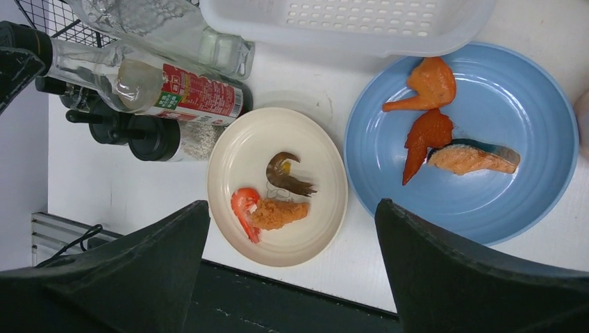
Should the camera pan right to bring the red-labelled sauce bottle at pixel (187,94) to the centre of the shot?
No.
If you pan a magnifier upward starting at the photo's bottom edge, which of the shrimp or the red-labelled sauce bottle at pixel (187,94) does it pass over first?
The shrimp.
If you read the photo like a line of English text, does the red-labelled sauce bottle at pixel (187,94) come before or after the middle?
Before.
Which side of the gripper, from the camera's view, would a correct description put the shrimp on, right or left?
Left.
